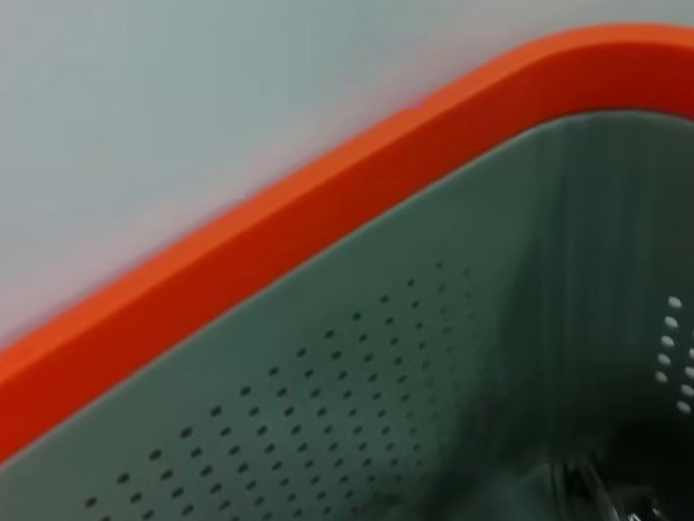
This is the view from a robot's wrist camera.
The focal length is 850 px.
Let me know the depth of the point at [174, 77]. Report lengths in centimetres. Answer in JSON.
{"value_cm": 19.4}
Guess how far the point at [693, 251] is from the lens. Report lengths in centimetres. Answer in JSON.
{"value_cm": 27.0}
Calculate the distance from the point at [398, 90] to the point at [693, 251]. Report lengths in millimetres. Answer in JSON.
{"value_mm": 108}
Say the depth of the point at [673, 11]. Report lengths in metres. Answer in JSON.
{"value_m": 0.305}
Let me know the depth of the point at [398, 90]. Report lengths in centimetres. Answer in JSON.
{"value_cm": 23.7}
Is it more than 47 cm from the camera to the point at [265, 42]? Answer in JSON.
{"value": false}
